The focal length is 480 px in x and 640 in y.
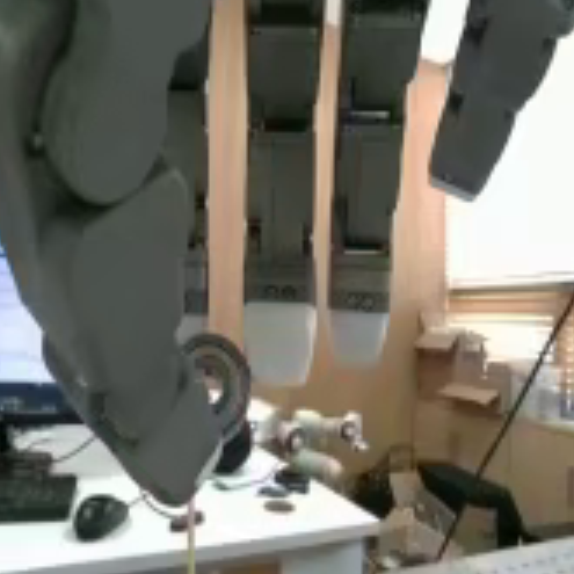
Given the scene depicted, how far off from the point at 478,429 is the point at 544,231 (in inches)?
38.23

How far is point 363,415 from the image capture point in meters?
3.181

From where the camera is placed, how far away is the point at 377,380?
3.242m

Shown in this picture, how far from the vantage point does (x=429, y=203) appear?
11.493 ft

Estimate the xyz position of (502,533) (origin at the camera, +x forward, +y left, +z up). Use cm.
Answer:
(217.1, -96.2, -83.4)

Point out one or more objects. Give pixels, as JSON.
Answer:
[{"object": "bearing", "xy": [224, 384]}]

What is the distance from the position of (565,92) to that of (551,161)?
0.308 meters

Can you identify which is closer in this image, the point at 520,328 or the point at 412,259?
the point at 520,328

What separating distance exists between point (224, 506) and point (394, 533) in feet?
5.285

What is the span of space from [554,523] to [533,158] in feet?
5.298

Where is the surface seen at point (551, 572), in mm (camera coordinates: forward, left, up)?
(539, -292, -238)

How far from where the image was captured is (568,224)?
2.784m

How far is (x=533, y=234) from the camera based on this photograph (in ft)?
9.779

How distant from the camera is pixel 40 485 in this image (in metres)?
0.813

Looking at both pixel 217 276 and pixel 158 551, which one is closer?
pixel 158 551

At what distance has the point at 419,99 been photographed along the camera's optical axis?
3.507 metres

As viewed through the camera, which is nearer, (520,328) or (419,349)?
(520,328)

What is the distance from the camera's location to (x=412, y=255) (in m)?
3.409
